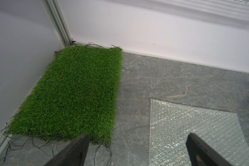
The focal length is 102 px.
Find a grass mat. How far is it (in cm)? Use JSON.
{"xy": [70, 89], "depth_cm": 30.2}
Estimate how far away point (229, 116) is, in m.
0.355
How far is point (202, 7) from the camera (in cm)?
35.0
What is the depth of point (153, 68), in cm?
43.9
